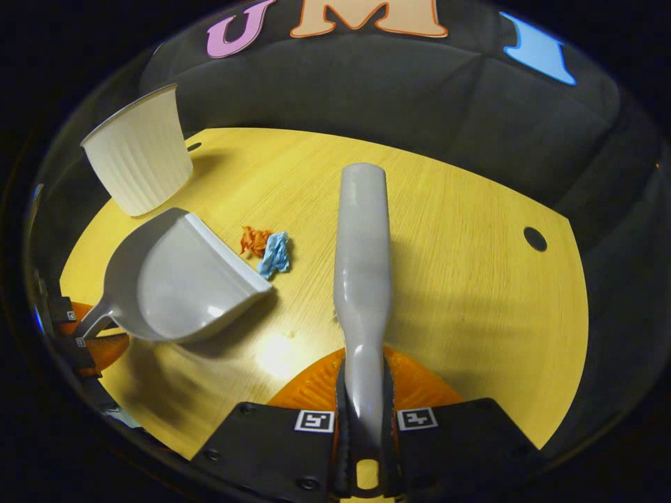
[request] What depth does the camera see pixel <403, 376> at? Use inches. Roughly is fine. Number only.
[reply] 4
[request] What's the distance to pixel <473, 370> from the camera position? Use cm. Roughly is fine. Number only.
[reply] 16
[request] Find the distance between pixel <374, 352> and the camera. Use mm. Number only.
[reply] 94
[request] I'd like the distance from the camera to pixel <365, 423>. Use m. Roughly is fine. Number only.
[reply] 0.07
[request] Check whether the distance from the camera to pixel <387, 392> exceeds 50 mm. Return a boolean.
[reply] true
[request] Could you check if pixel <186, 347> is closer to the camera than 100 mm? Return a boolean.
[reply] false
